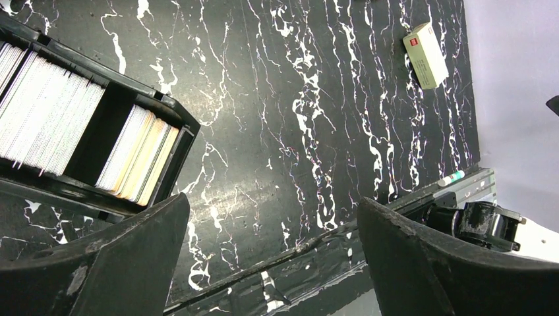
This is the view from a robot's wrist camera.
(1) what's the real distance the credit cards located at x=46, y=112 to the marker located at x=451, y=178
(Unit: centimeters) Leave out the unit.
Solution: 73
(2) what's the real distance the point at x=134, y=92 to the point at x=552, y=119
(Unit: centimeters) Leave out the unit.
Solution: 81
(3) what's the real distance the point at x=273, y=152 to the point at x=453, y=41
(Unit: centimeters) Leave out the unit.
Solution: 54
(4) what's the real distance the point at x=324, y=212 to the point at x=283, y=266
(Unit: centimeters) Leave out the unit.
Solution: 11
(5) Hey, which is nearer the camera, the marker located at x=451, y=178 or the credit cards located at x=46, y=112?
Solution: credit cards
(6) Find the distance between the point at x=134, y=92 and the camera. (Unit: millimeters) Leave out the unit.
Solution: 248
